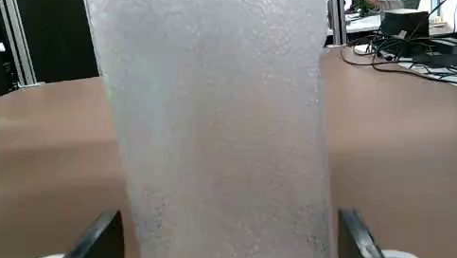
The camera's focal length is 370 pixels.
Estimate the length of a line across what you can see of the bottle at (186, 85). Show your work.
True span ≈ 7.3 cm
Edge pixels: (107, 89), (320, 80)
Span in the image = √((320 − 107)² + (89 − 80)²) = 213 px
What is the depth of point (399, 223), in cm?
30.4
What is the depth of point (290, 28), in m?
0.115
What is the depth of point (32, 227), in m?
0.366
